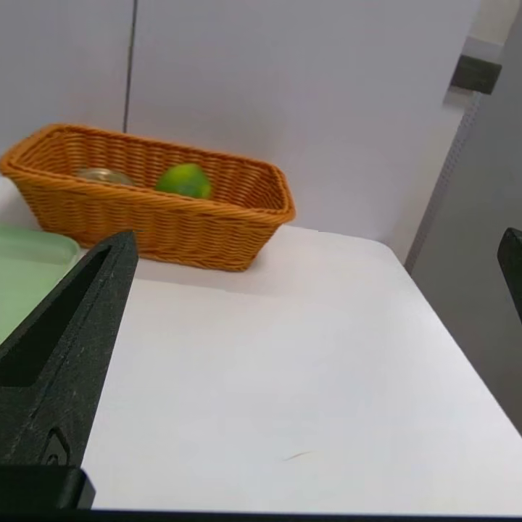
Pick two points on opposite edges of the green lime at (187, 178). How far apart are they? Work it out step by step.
Physical span ≈ 5.4 cm
Edge pixels: (163, 174), (210, 183)
Apparent span = √((210 - 163)² + (183 - 174)²) = 48 px
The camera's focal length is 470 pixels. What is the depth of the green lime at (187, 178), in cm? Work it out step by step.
Depth = focal length · physical span / apparent span = 470 · 5.4 / 48 = 52.9 cm
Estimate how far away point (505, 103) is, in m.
0.878
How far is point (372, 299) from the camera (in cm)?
54.4
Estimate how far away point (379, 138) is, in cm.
64.1
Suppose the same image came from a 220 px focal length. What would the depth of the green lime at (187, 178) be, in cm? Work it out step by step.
Depth = focal length · physical span / apparent span = 220 · 5.4 / 48 = 24.8 cm
